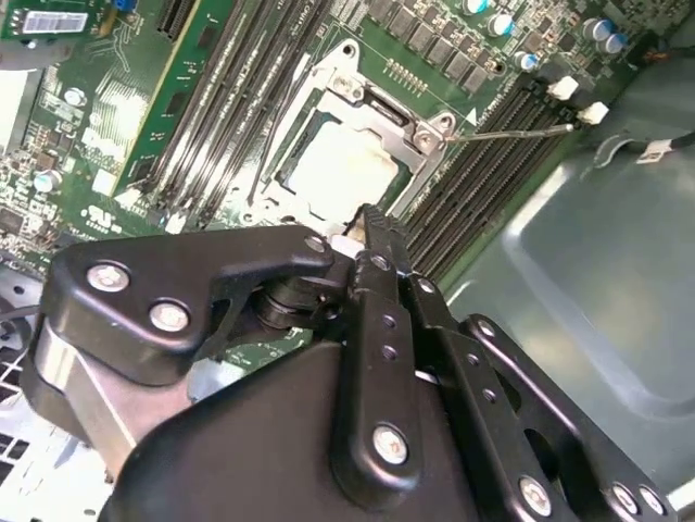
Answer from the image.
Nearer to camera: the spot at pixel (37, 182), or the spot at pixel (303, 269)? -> spot at pixel (303, 269)
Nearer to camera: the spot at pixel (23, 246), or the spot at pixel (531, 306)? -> spot at pixel (531, 306)
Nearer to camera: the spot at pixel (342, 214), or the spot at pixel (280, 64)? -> spot at pixel (280, 64)
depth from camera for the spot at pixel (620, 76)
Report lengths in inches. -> 7.9
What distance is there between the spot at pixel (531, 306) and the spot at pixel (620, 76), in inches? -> 4.6
